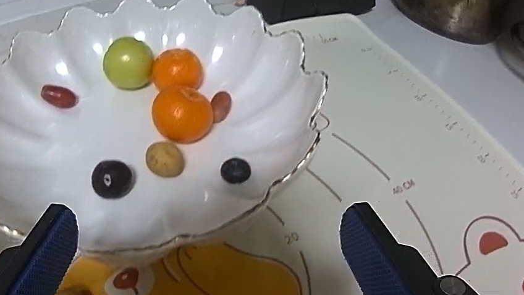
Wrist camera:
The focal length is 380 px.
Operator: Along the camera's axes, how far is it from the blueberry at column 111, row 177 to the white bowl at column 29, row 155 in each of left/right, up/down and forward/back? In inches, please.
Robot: left 3.2 inches, then up 0.3 inches, then forward 1.4 inches
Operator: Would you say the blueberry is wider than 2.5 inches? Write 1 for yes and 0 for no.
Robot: 0
